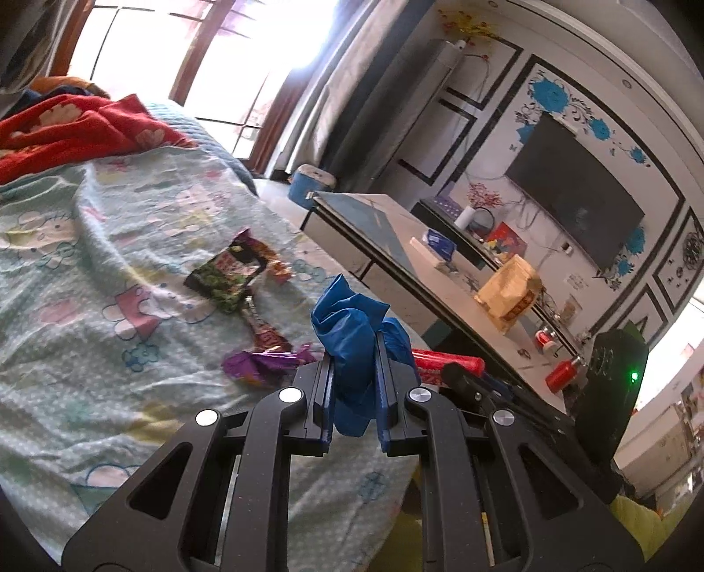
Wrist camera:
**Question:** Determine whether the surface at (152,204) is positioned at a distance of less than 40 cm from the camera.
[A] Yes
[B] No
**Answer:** A

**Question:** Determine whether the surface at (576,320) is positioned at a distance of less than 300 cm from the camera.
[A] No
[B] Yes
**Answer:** B

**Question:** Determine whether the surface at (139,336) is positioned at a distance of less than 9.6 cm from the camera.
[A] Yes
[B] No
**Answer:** B

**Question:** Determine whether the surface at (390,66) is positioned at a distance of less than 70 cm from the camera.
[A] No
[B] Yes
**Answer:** A

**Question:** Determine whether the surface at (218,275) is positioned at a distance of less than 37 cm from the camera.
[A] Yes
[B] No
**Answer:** A

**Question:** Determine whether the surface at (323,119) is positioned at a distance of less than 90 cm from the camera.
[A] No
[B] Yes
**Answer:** A

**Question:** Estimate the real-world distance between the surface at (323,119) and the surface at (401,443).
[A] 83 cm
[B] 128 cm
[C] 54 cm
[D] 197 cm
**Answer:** D

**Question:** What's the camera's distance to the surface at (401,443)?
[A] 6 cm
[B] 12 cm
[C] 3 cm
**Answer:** A

